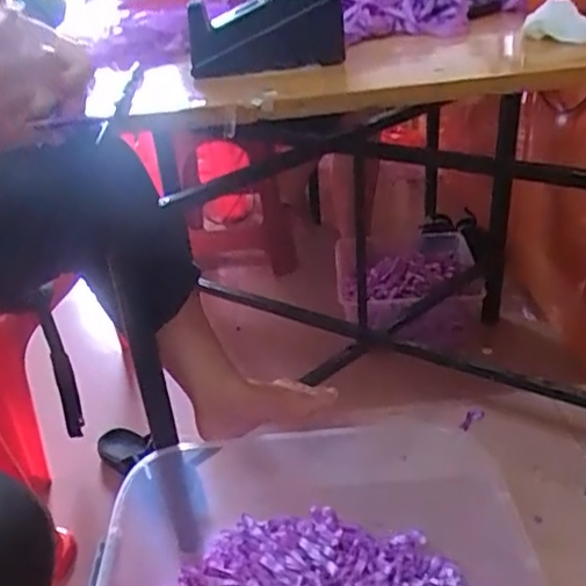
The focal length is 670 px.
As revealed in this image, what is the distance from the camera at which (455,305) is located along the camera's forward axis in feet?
4.382

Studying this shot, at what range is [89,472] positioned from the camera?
1.176 m

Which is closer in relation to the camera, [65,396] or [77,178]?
[77,178]

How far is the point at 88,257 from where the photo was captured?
2.619 ft

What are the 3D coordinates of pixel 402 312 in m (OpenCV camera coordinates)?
(0.221, 0.040, 1.369)

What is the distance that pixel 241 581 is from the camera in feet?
2.809

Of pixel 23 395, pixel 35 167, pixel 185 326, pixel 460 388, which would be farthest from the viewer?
pixel 460 388

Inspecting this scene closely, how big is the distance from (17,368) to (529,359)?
0.960 metres

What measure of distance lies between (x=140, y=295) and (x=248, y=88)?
1.134 feet

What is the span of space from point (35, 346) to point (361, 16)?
728 millimetres

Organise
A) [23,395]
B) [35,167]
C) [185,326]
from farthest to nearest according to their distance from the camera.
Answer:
[23,395] → [185,326] → [35,167]

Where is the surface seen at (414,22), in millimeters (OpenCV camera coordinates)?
(131, -290, 723)

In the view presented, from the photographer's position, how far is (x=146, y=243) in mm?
836

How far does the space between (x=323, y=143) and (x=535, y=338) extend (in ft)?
2.164

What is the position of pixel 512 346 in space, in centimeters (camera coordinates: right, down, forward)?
(44.4, 10.8, 137.0)

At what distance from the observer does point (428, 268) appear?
1.368 meters

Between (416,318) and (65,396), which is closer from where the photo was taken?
(65,396)

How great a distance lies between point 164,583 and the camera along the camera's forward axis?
0.922m

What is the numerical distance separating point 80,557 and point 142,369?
0.385m

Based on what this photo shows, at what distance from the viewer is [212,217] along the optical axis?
2006 millimetres

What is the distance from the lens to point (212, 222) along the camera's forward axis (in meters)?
2.010

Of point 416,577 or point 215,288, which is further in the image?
point 215,288

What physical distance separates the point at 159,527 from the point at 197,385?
0.198 m
